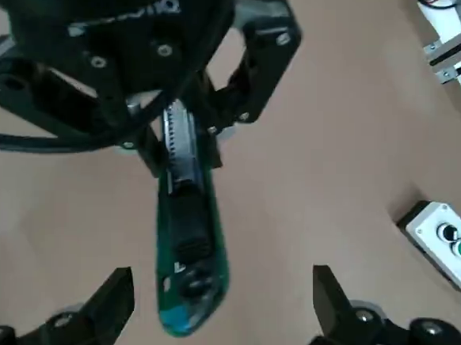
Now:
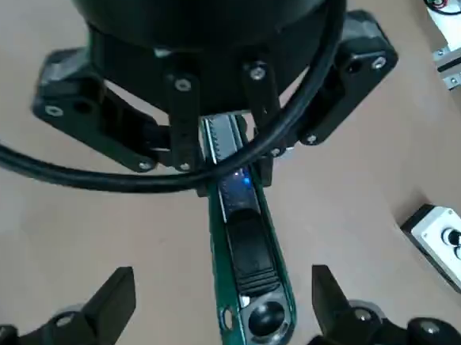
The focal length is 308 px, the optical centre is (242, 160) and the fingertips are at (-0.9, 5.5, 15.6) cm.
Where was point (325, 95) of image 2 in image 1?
[249, 73]
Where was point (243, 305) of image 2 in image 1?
[177, 270]
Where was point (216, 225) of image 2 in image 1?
[162, 200]
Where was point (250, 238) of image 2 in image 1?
[189, 211]
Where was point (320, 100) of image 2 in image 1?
[245, 77]
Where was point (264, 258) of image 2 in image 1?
[198, 229]
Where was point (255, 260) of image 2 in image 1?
[190, 231]
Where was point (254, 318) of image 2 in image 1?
[186, 282]
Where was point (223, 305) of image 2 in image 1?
[162, 273]
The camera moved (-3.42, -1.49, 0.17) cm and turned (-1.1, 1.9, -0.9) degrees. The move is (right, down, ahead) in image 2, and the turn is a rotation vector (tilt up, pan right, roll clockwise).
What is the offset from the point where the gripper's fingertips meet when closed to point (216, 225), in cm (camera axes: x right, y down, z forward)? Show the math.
Match in image 1: (162, 200)
Lens distortion: small
Corrected for the turn = (162, 200) rotated by (1.1, -1.9, 0.9) degrees = (151, 193)
Parallax in x = 151 - 216 = -65 px
Pixels from centre = 151 - 242 = -91 px
Depth = (focal length × move right - pixels from centre × move ahead) / parallax = (308 × (-3.42) - (-91) × 0.17) / (-65) = (-1053.36 - (-15.47)) / (-65) = -1037.89 / (-65) = 16.0 cm
Right of the camera = (x - centre x) × depth / focal length = (216 - 242) × 16.0 / 308 = -1.4 cm
Down from the camera = (y - centre y) × depth / focal length = (225 - 160) × 16.0 / 308 = 3.4 cm
From the fingertips = (right, down, depth) - fingertips = (-1.4, 3.4, 16.0) - (-0.9, 5.5, 15.6) = (-0.5, -2.1, 0.4) cm
Would the fingertips close on that exact spot? no
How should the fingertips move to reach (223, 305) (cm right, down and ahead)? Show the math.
Match in image 1: (162, 273)
Lens distortion: small
Corrected for the turn = (162, 273) rotated by (1.1, -1.9, 0.9) degrees = (150, 266)
Parallax in x = 150 - 223 = -73 px
Pixels from centre = 150 - 242 = -92 px
Depth = (focal length × move right - pixels from centre × move ahead) / parallax = (308 × (-3.42) - (-92) × 0.17) / (-73) = (-1053.36 - (-15.64)) / (-73) = -1037.72 / (-73) = 14.2 cm
Right of the camera = (x - centre x) × depth / focal length = (223 - 242) × 14.2 / 308 = -0.9 cm
Down from the camera = (y - centre y) × depth / focal length = (305 - 160) × 14.2 / 308 = 6.7 cm
From the fingertips = (right, down, depth) - fingertips = (-0.9, 6.7, 14.2) - (-0.9, 5.5, 15.6) = (0.0, 1.2, -1.4) cm
Would the fingertips close on that exact spot? maybe
